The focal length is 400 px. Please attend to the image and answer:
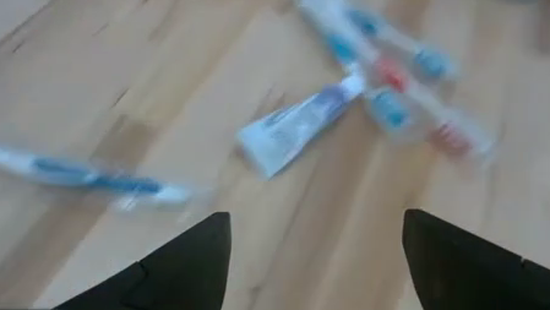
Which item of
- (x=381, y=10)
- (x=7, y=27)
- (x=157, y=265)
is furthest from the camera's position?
(x=381, y=10)

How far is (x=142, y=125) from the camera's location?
0.866 feet

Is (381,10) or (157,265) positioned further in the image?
(381,10)

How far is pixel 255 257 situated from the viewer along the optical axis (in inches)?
9.24

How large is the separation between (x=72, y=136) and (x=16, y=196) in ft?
0.15

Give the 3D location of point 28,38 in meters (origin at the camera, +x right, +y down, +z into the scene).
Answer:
(-0.174, -0.082, 0.281)

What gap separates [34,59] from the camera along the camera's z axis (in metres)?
0.27

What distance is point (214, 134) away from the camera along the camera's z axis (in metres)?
0.27

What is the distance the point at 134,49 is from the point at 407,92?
0.21 m

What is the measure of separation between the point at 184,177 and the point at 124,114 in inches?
2.40

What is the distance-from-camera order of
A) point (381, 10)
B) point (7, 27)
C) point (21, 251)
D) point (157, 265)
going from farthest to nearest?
1. point (381, 10)
2. point (7, 27)
3. point (21, 251)
4. point (157, 265)

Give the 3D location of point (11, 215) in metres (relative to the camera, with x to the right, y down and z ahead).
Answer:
(-0.146, 0.033, 0.222)

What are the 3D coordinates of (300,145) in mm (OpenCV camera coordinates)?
(17, -7, 265)

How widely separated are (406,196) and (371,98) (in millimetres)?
79

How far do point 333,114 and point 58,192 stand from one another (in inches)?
7.08

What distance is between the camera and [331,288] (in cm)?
23.4

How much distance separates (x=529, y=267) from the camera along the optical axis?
0.232 ft

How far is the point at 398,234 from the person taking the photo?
10.18 inches

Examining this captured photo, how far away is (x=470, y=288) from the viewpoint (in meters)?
0.07

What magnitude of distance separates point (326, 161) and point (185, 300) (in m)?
0.21

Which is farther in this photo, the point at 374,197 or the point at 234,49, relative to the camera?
the point at 234,49

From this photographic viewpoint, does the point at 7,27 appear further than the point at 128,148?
Yes

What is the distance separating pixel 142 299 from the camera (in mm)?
61
